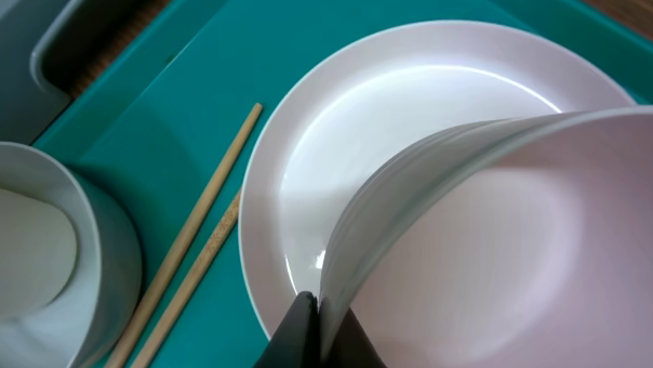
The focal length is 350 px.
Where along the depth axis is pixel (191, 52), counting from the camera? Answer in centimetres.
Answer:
20.2 cm.
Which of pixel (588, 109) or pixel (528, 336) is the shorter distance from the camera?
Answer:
Pixel (528, 336).
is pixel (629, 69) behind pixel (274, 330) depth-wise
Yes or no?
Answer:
Yes.
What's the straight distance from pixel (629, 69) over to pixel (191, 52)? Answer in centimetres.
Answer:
22.9 cm.
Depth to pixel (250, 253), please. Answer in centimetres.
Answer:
15.5 cm.
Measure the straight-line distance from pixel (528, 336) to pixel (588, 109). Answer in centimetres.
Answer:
10.6 cm.
